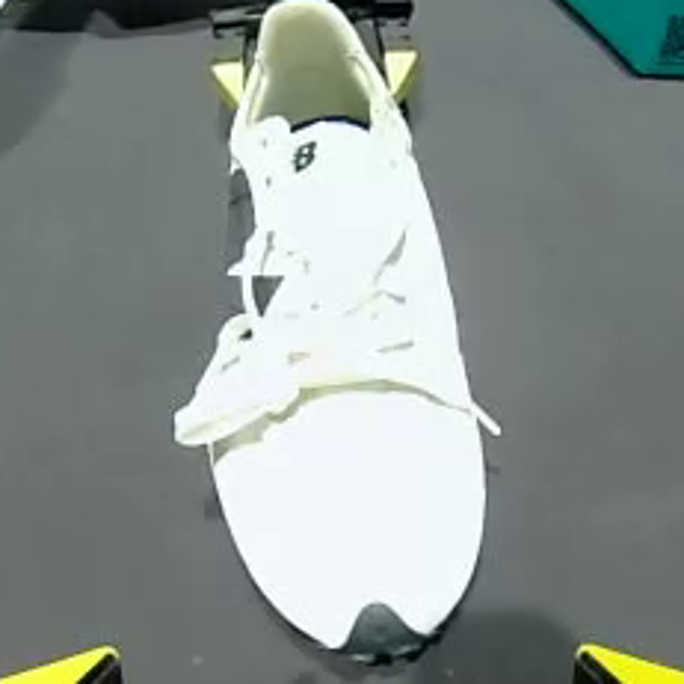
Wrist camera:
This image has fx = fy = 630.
Question: Is the shoe @ (330, 413) small enough across to fit a 6 cm opening?
Answer: no

